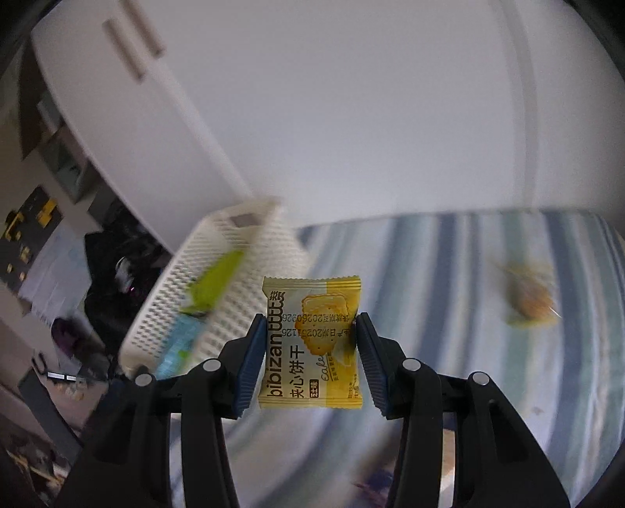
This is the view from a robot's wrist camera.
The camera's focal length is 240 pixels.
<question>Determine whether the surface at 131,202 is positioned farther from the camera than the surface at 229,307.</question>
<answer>yep</answer>
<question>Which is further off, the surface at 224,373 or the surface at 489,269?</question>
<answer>the surface at 489,269</answer>
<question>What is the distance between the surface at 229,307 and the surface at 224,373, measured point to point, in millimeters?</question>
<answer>approximately 158 mm</answer>
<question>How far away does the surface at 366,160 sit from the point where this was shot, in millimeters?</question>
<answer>approximately 294 mm</answer>
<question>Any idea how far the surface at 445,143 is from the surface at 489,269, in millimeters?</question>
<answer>approximately 157 mm</answer>
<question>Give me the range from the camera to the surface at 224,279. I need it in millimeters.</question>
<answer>approximately 316 mm</answer>
